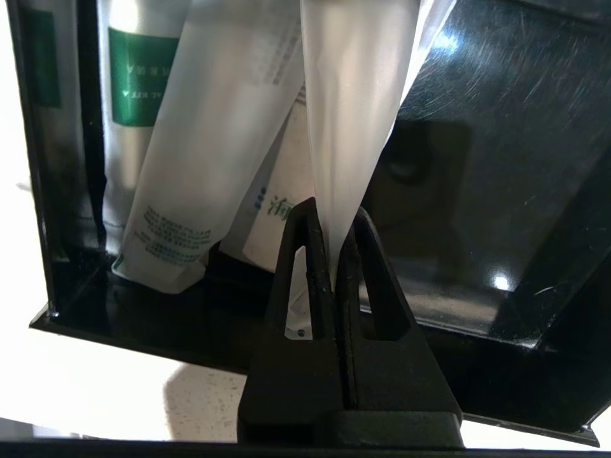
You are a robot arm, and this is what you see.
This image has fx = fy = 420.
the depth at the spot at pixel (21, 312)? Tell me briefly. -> Somewhere near 207 mm.
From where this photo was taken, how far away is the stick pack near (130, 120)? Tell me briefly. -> Looks like 131 mm.
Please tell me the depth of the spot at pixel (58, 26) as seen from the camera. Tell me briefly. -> It's 112 mm away.
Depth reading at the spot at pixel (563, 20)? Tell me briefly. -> Depth: 120 mm.
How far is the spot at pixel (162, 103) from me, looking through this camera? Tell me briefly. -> The depth is 127 mm.
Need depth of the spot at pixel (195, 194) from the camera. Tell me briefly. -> The depth is 139 mm.
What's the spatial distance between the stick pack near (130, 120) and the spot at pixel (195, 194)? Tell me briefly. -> Close to 31 mm.
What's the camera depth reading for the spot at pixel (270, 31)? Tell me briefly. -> Roughly 118 mm.
